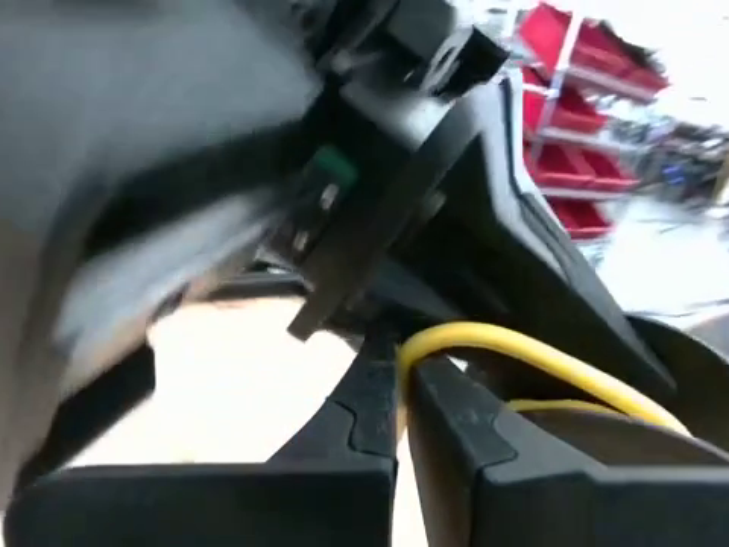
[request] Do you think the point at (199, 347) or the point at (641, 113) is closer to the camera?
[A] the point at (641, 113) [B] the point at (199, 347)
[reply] [B] the point at (199, 347)
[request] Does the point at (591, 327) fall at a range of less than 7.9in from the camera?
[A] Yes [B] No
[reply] [A] Yes
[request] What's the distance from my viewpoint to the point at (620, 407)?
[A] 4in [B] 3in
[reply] [A] 4in
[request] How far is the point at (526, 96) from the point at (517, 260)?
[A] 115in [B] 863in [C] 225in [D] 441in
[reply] [A] 115in
